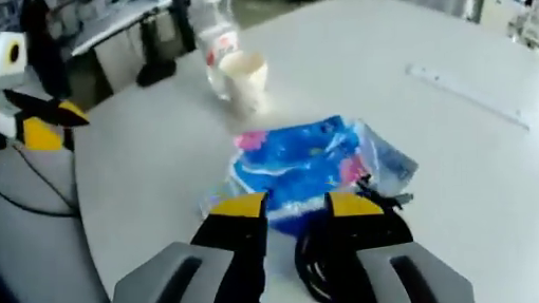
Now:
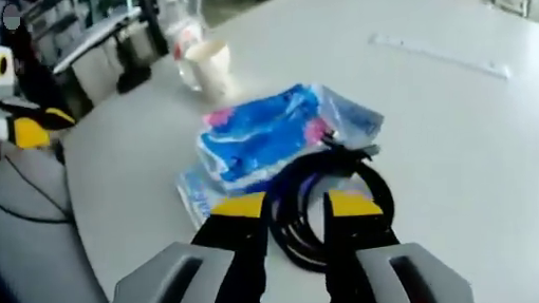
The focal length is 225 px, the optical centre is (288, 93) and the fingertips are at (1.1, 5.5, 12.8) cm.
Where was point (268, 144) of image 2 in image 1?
[303, 179]
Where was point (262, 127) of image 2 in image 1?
[300, 163]
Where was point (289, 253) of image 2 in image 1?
[311, 290]
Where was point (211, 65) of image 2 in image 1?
[247, 81]
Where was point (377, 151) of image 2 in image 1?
[408, 200]
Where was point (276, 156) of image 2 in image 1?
[309, 193]
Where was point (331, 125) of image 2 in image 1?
[368, 168]
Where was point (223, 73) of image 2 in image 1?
[258, 90]
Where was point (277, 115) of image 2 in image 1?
[313, 148]
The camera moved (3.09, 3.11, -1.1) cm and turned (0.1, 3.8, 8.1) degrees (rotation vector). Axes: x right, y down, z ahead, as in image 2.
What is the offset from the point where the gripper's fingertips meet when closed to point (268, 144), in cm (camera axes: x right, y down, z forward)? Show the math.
In image 1: (303, 179)
Lens distortion: too large to triangulate
Depth by eye ~ 21.2 cm
Right of the camera = (x - centre x) * depth / focal length = (268 - 288) * 21.2 / 225 = -1.9 cm
Down from the camera = (y - centre y) * depth / focal length = (144 - 93) * 21.2 / 225 = 4.8 cm
Offset = (right, down, depth) - fingertips = (-1.9, 4.8, 21.2) - (1.1, 5.5, 12.8) = (-3.0, -0.7, 8.4) cm
Between the fingers? no
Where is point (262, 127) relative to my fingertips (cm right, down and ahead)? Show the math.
In image 1: (300, 163)
Lens distortion: small
With the camera's turn undone = (300, 163) rotated by (-0.1, -3.8, -8.1) degrees = (295, 162)
Parallax in y = 162 - 127 = 35 px
Pixels from centre = 162 - 93 = 69 px
Depth = (focal length * move down - pixels from centre * move ahead) / parallax = (225 * 3.11 - 69 * (-1.1)) / 35 = (699.75 - (-75.9)) / 35 = 775.65 / 35 = 22.2 cm
Right of the camera = (x - centre x) * depth / focal length = (262 - 288) * 22.2 / 225 = -2.6 cm
Down from the camera = (y - centre y) * depth / focal length = (127 - 93) * 22.2 / 225 = 3.4 cm
Offset = (right, down, depth) - fingertips = (-2.6, 3.4, 22.2) - (1.1, 5.5, 12.8) = (-3.7, -2.1, 9.4) cm
Between the fingers? no
